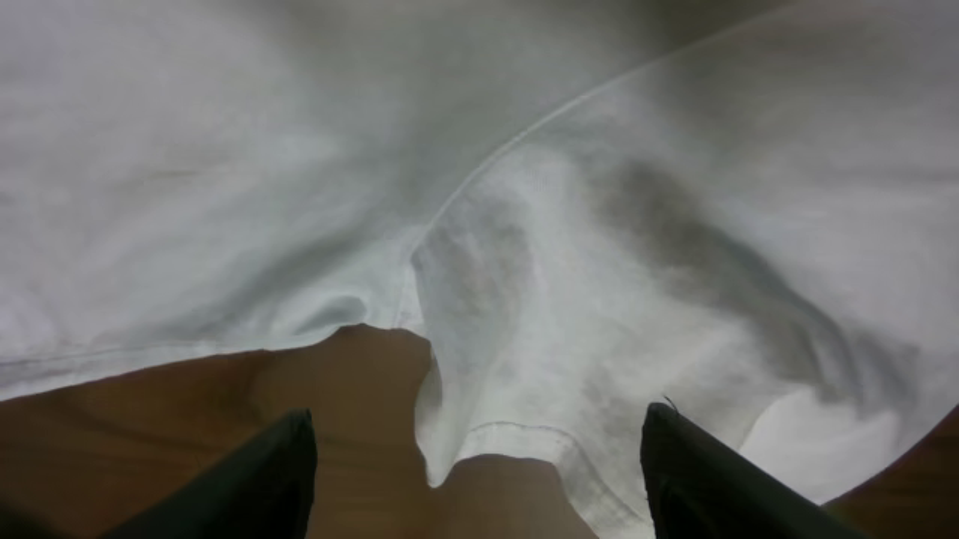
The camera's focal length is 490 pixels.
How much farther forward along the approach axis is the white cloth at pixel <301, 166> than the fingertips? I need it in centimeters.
5.7 cm.
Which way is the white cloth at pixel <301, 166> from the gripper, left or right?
Left.
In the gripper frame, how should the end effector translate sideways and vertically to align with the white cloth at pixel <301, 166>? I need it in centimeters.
4.6 cm to the left and 4.2 cm up.
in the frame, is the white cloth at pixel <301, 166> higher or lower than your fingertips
Higher.
